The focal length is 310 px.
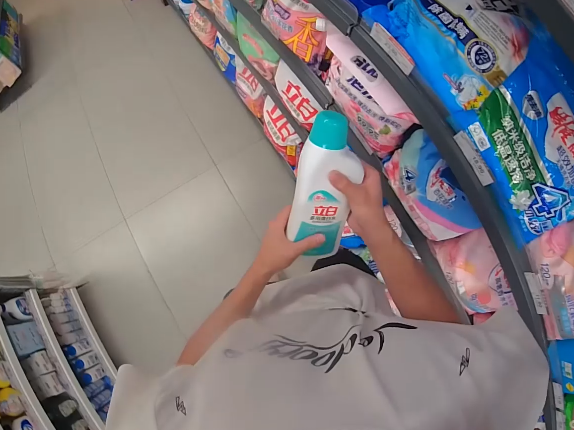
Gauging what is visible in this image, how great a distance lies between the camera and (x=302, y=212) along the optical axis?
442 millimetres

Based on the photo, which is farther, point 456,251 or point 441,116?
point 456,251

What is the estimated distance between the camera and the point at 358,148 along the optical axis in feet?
2.746

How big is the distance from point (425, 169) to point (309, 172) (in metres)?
0.348

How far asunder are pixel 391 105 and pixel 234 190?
1280 mm

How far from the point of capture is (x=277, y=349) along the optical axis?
328 millimetres

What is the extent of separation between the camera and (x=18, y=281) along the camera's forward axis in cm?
92.4

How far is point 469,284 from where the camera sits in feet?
2.043

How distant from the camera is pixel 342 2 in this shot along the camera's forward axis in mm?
483

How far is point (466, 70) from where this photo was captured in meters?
0.419

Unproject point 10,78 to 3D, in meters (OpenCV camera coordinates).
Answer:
(-2.144, -1.050, 1.458)

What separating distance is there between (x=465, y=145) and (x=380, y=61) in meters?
0.217

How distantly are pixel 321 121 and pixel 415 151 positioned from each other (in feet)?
1.166

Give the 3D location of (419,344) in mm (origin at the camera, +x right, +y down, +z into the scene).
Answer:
(133, 127, 260)

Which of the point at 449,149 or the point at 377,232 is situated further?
the point at 449,149

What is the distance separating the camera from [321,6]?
532 mm

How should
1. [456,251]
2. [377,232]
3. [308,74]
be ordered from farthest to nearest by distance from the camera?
[308,74] → [456,251] → [377,232]

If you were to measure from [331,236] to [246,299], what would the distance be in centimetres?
17.2

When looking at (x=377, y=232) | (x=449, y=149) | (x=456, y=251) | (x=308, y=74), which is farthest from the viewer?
(x=308, y=74)

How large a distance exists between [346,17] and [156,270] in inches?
60.27

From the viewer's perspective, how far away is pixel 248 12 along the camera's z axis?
88.5 centimetres

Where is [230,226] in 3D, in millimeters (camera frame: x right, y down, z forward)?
(-305, 61, 1644)
